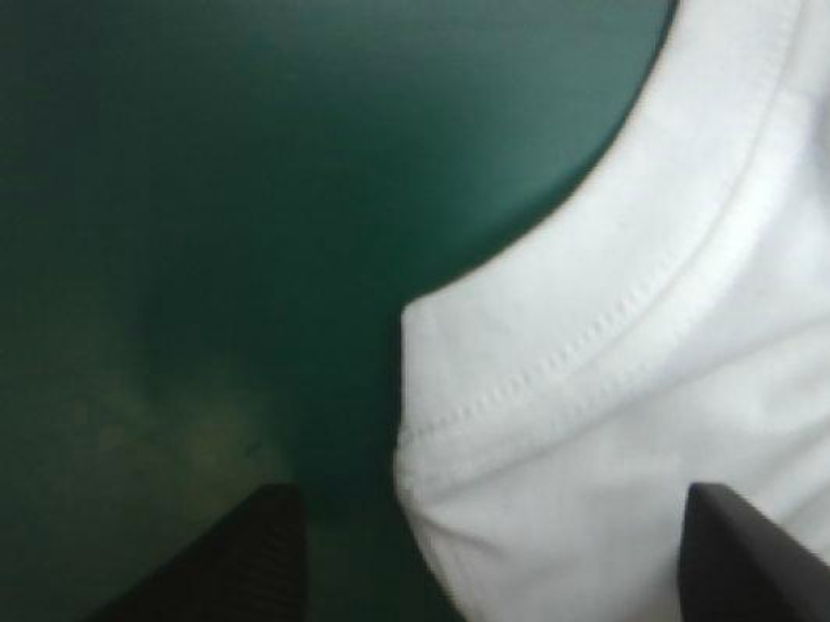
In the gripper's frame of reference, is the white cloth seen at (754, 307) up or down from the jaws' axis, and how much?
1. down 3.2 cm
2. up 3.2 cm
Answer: 2.
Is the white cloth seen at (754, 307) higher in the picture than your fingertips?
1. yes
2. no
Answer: 1.
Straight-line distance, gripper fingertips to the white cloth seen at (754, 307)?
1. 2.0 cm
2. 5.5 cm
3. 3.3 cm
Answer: 2.
